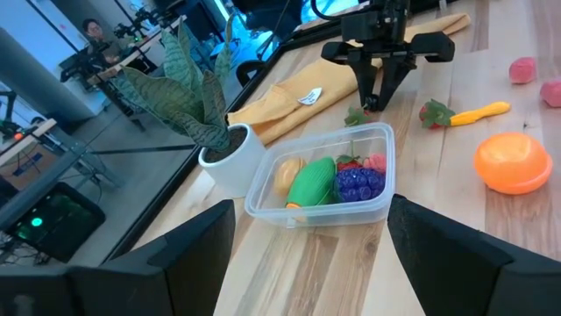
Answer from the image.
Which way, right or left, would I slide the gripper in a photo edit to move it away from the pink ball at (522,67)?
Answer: left
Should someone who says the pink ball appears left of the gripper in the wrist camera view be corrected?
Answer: yes
